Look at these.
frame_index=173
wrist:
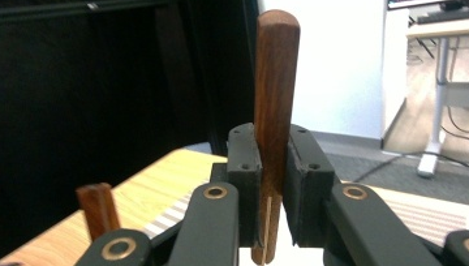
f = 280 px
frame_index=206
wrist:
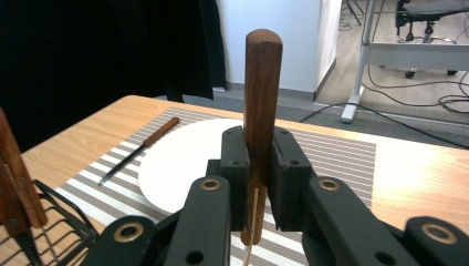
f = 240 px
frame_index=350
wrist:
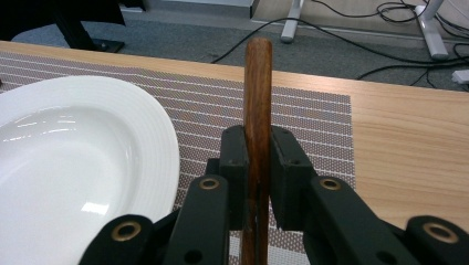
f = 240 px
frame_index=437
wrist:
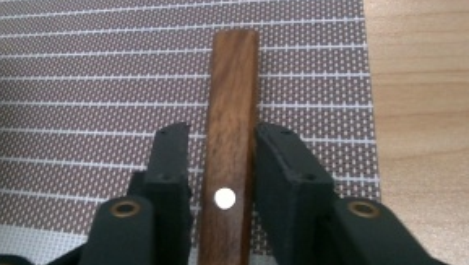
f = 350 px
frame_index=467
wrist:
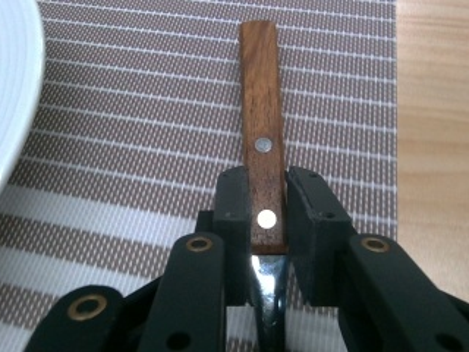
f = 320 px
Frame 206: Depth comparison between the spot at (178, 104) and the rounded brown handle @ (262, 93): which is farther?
The spot at (178, 104) is the more distant one.
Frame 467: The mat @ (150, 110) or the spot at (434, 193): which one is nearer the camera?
Looks like the spot at (434, 193).
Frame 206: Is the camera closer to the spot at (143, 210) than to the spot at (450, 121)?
Yes
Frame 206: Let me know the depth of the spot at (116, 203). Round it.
Its depth is about 0.4 m.
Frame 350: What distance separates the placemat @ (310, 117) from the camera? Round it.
The camera is 0.2 m from the placemat @ (310, 117).
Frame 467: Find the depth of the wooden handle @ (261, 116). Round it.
Roughly 0.1 m.
